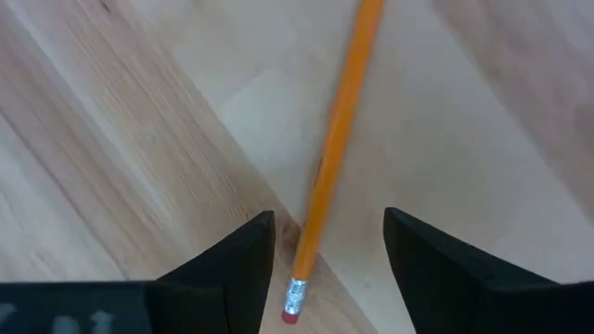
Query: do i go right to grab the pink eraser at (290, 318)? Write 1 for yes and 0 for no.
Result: 0
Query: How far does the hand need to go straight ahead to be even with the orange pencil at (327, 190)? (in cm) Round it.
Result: Only counting the approach direction, the orange pencil at (327, 190) is forward of the fingertip plane by 1 cm.
